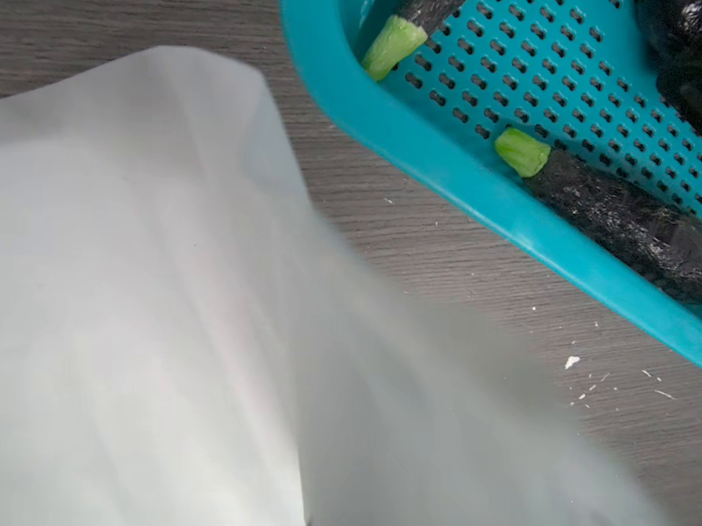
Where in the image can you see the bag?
[476, 477]

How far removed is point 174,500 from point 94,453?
48mm

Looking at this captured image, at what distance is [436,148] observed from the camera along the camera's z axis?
107mm

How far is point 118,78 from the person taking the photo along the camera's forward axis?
17.2 centimetres

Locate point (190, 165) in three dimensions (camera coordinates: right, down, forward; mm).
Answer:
(-72, -42, 185)

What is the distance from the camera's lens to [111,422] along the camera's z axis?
20.2cm

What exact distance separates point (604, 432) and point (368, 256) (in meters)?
0.216

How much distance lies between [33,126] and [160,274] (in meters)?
0.076

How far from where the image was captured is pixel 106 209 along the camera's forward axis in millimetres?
180

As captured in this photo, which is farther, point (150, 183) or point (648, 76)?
point (648, 76)

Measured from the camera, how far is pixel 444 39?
203mm

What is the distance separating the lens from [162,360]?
0.658 ft

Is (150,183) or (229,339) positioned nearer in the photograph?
(150,183)

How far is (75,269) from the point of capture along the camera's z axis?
0.182m

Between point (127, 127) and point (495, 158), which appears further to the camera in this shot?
point (495, 158)

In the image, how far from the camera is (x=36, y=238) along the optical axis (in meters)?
0.176

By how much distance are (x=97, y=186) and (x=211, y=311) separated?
72mm

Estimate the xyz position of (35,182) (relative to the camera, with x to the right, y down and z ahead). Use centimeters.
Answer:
(-13.3, -3.2, 17.2)
